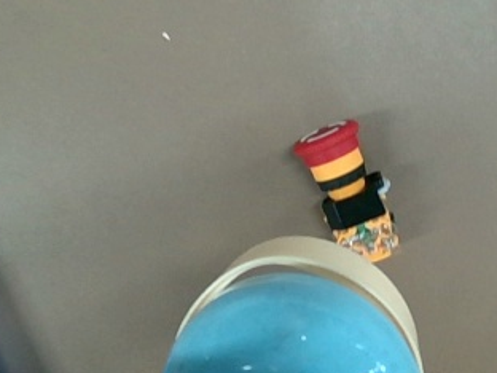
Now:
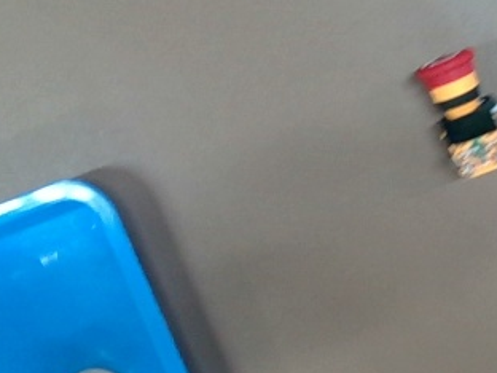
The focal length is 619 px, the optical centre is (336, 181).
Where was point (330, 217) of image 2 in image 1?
hidden
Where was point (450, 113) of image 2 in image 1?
[332, 194]
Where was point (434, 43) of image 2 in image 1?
[317, 111]
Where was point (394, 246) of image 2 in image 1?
hidden
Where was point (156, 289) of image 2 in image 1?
out of view
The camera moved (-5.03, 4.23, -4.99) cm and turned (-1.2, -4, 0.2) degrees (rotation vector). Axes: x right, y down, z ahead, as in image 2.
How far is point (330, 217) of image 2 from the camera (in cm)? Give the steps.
Same point in image 1: hidden, so can't triangulate
Estimated depth: about 43.6 cm
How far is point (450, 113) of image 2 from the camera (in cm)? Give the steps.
Same point in image 1: (332, 194)
Lens distortion: small
With the camera's turn undone = (332, 194) rotated by (1.2, 4, -0.2) degrees = (375, 181)
Disparity in x = 375 - 450 = -75 px
Pixels from centre = 375 - 336 = 39 px
Depth = (focal length * move right - pixels from centre * move ahead) / disparity = (619 * (-5.03) - 39 * (-4.99)) / (-75) = (-3113.57 - (-194.61)) / (-75) = -2918.96 / (-75) = 38.9 cm
